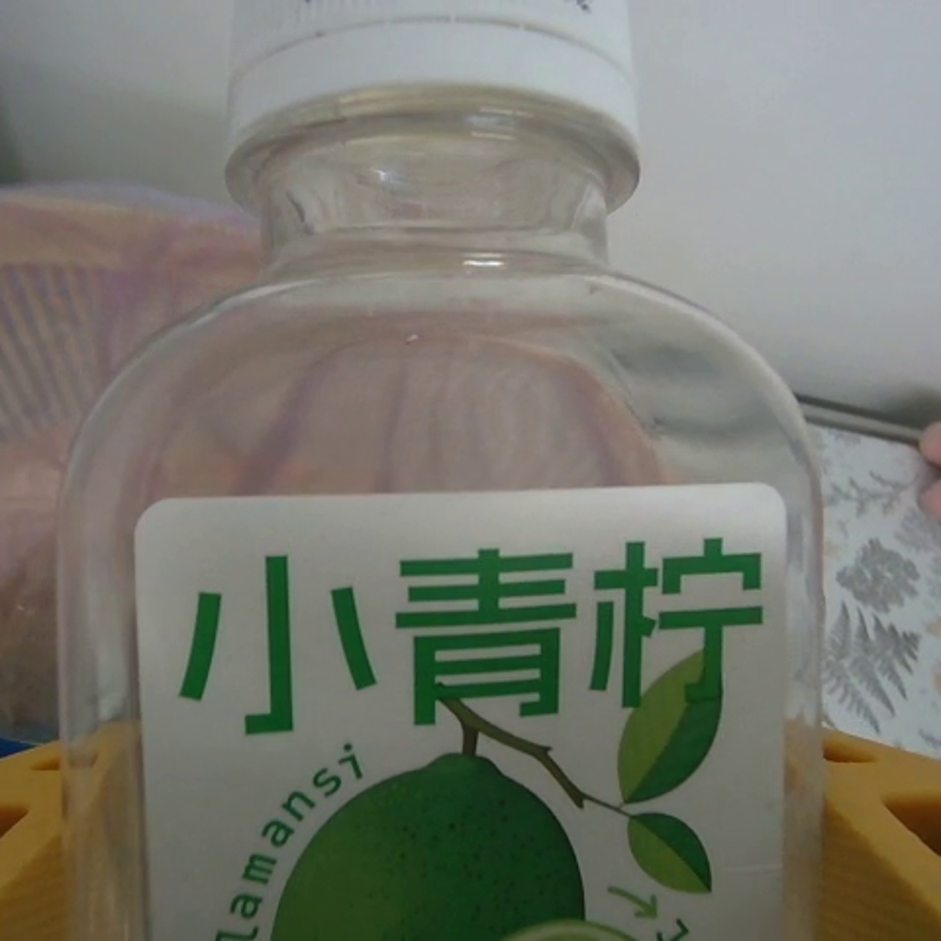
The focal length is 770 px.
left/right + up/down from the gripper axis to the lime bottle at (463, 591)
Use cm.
right 0.1 and up 3.8
